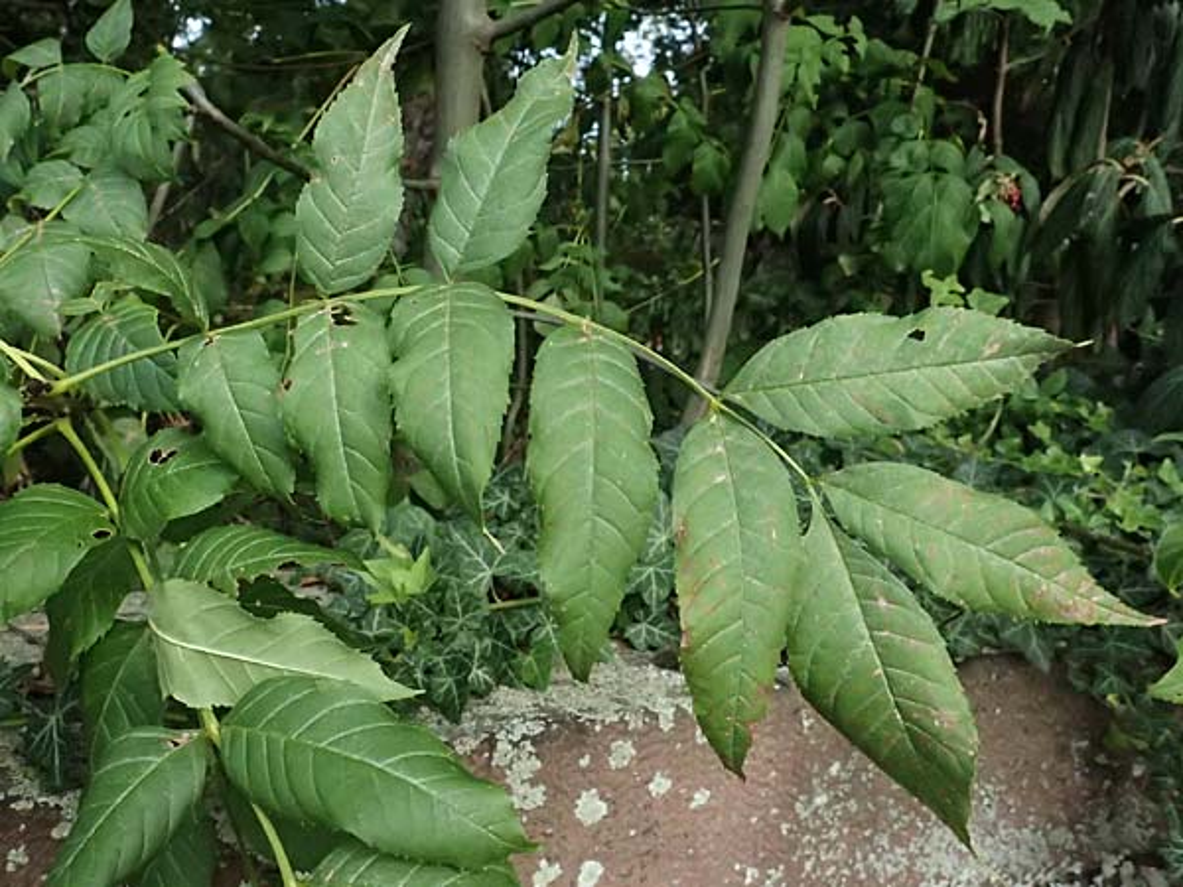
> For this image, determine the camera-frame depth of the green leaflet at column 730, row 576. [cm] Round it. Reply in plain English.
49 cm from the camera.
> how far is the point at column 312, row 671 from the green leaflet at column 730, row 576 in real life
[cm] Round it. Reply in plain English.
Estimated: 12 cm.
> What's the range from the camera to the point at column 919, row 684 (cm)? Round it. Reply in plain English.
It's 49 cm away.
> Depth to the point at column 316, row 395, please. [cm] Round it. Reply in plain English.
51 cm or so.
